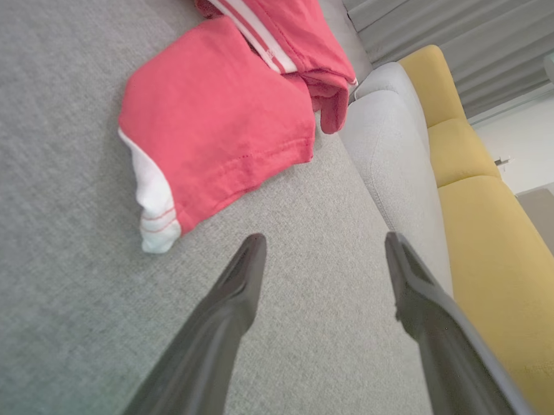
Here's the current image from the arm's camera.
<question>Along the viewing direction, how far away is point (535,39)?</question>
<answer>Around 2644 mm.</answer>
<question>which of point (526,40) and the garment at (217,112) does the camera see from farther away</question>
<answer>Point (526,40).</answer>
<question>Which is nearer to us in this shot, point (365,113) or point (148,129)?</question>
<answer>Point (148,129).</answer>
<question>Could you check if point (528,379) is closer to the camera than 1000 mm? Answer yes or no.</question>
<answer>Yes.</answer>
<question>How far is point (526,40) to the garment at (217,112)?</question>
<answer>Around 3901 mm.</answer>
<question>Depth check: which is nearer the camera, point (491,276) or point (499,24)?</question>
<answer>Point (491,276).</answer>
